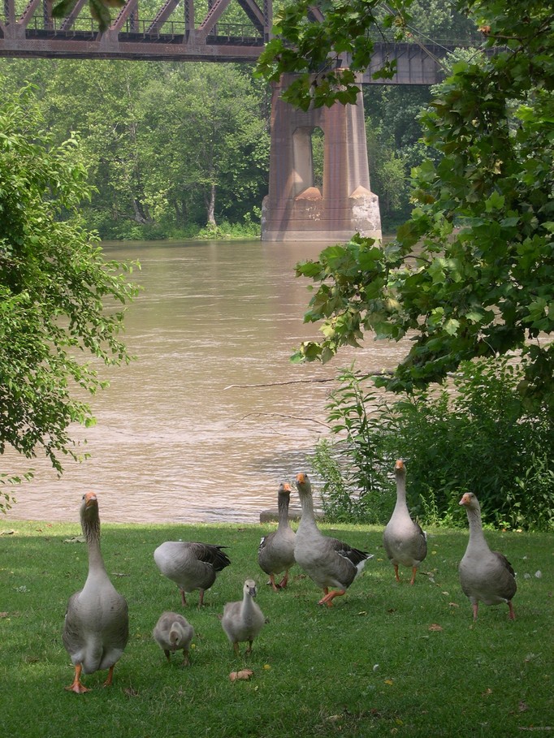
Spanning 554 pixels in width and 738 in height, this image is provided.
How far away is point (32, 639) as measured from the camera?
1445 centimetres

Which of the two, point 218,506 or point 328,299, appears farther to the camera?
point 218,506

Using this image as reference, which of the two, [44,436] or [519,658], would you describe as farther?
[44,436]

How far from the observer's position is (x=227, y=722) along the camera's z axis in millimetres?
11320

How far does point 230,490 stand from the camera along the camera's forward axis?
1190 inches

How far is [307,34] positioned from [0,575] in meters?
7.13

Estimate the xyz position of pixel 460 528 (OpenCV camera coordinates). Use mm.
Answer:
(2188, 1912, 24719)

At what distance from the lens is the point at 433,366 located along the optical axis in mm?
15734

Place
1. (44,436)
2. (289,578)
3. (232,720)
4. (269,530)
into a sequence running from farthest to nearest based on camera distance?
(44,436), (269,530), (289,578), (232,720)

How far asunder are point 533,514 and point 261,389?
21838 mm

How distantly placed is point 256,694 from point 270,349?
152 ft

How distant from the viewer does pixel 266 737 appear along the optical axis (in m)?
11.0

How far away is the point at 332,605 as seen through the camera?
16.1 m

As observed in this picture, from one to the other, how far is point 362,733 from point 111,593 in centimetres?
180

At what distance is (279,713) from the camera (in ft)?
37.9

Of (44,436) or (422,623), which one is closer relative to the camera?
(422,623)

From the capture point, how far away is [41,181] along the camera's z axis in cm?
2364

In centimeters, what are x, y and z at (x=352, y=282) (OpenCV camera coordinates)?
(52, -60, 1432)

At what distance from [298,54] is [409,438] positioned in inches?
508

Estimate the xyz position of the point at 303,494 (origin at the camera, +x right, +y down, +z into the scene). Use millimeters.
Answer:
(202, 963, 15820)

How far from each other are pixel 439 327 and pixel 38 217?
907 cm

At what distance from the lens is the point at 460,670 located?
13.0 m

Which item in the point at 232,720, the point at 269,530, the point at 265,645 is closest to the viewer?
the point at 232,720
